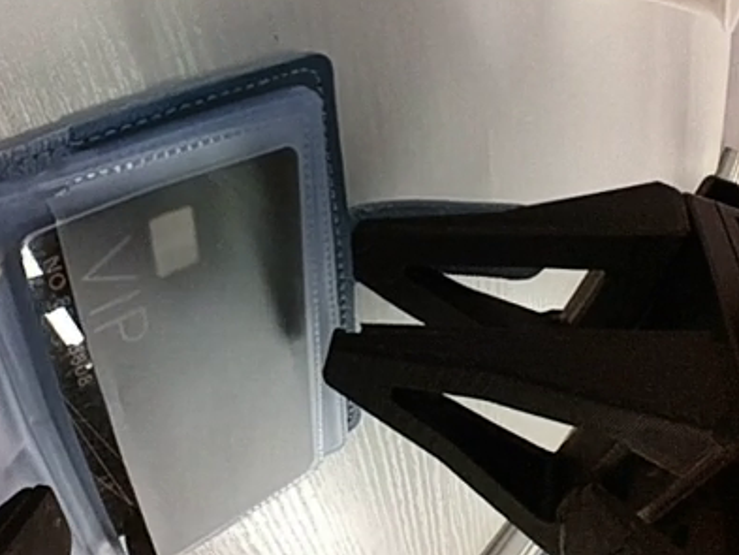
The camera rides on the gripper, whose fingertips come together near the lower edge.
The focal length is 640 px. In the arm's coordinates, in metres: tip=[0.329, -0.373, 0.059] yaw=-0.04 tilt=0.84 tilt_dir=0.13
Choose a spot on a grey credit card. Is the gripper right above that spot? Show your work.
Grey credit card: pixel (172, 311)
Where the gripper would land: (163, 431)
Error right in the image ≈ 0.005 m
Error up in the image ≈ 0.026 m
Image right, in the arm's axes = (cos(yaw), sin(yaw)) = (cos(-0.04), sin(-0.04)) = (0.999, -0.040)
Image up, in the arm's axes = (-sin(yaw), cos(yaw)) = (0.040, 0.999)
Move = error right × image right + error up × image up = 0.005 × (0.999, -0.040) + 0.026 × (0.040, 0.999) = (0.006, 0.026) m
Goal = tip + move = (0.329, -0.373) + (0.006, 0.026) = (0.335, -0.347) m
Distance to move = √(0.006² + 0.026²) = 0.027 m
Lined up (within 0.02 m)? 0.027 ≥ 0.02, so no
